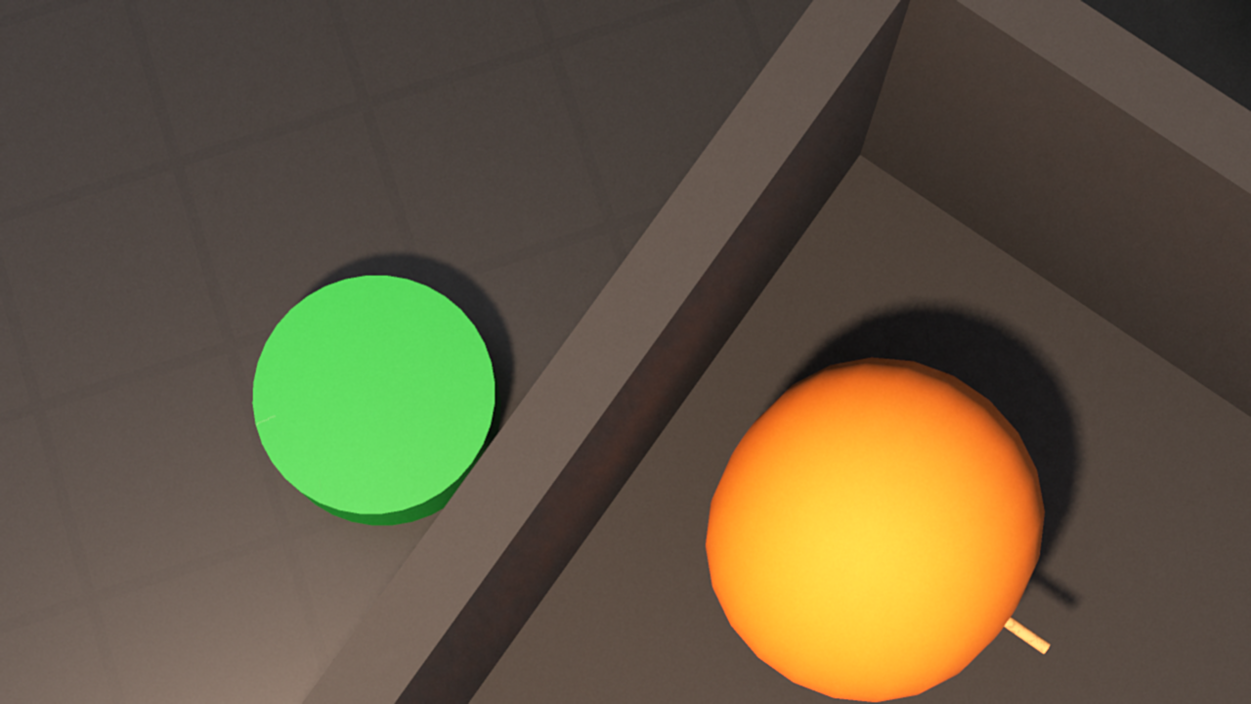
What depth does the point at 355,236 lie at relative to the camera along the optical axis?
1.745 feet

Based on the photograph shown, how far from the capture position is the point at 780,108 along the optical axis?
0.412 m

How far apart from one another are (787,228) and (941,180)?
0.044 metres

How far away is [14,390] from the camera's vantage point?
0.526 metres

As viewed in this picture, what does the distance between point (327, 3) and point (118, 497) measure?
0.126m

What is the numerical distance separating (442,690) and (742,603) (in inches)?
2.48

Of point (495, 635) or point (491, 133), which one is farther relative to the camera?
point (491, 133)

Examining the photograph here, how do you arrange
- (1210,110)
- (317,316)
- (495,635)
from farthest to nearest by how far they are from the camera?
(317,316) → (495,635) → (1210,110)

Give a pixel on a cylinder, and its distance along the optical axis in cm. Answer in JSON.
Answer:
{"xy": [376, 399], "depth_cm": 50.3}

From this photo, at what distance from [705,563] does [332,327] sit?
0.098m

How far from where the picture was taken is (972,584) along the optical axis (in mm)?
448

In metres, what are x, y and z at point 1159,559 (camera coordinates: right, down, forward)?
(0.119, 0.046, 0.512)

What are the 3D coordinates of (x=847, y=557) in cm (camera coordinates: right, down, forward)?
(4.3, 4.0, 44.4)

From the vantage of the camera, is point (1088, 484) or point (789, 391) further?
point (1088, 484)

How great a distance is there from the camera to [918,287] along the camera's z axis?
1.723 feet

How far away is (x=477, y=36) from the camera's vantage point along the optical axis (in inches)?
21.30

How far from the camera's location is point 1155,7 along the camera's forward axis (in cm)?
54.1

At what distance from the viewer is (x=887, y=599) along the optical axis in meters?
0.445
